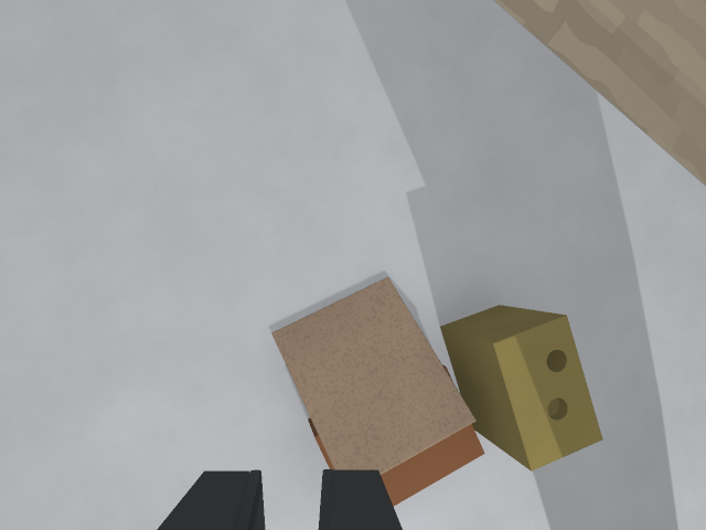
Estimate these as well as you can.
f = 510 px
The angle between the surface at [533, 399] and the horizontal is 0 degrees.
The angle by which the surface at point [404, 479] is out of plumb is 90 degrees.
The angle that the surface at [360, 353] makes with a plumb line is 59 degrees.
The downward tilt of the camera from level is 79 degrees.
